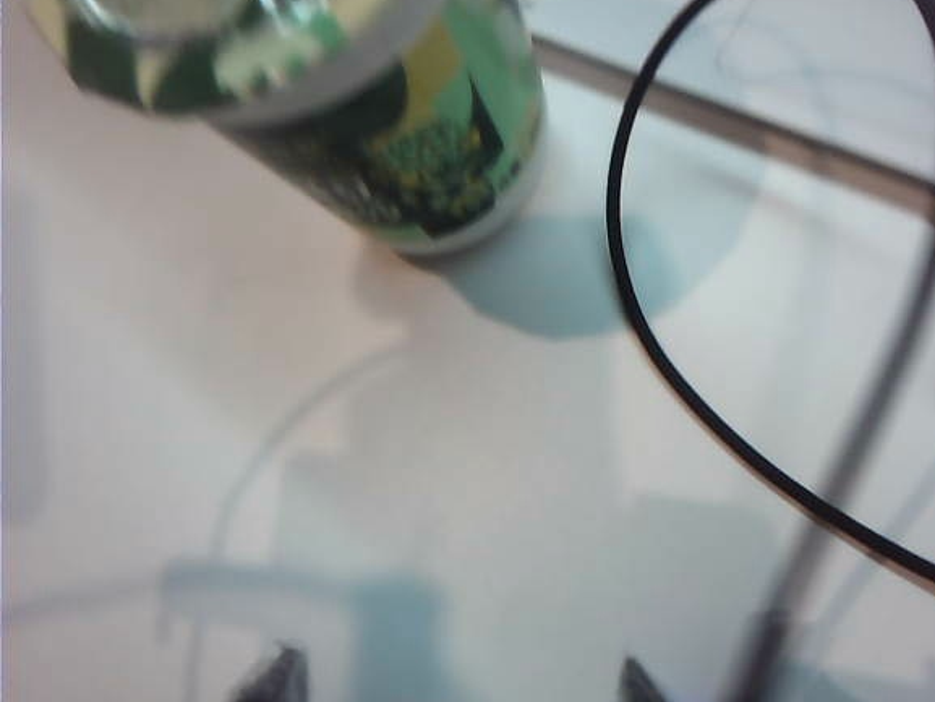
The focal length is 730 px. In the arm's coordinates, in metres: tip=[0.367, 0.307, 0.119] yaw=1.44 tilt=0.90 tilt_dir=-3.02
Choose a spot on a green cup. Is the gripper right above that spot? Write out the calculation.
Green cup: pixel (405, 135)
Going straight down, the gripper lands at: (595, 643)
Offset right in the image ≈ -0.021 m
Offset up in the image ≈ 0.092 m
Image right, in the arm's axes = (cos(yaw), sin(yaw)) = (cos(1.44), sin(1.44)) = (0.130, 0.991)
Image up, in the arm's axes = (-sin(yaw), cos(yaw)) = (-0.991, 0.130)
Move = offset right × image right + offset up × image up = -0.021 × (0.130, 0.991) + 0.092 × (-0.991, 0.130) = (-0.094, -0.009) m
New position = tip + move = (0.367, 0.307) + (-0.094, -0.009) = (0.273, 0.298) m
Distance to move = √((-0.094)² + (-0.009)²) = 0.094 m
Lined up (within 0.02 m)? 0.094 ≥ 0.02, so no
